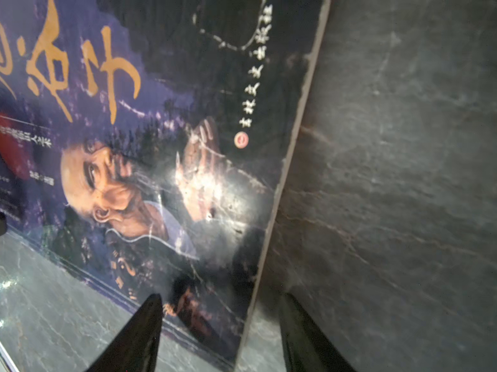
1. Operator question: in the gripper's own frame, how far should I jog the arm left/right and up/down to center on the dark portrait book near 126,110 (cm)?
Shift 4.0 cm to the left and 7.2 cm up.
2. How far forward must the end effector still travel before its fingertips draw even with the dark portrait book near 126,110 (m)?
0.038 m ahead.
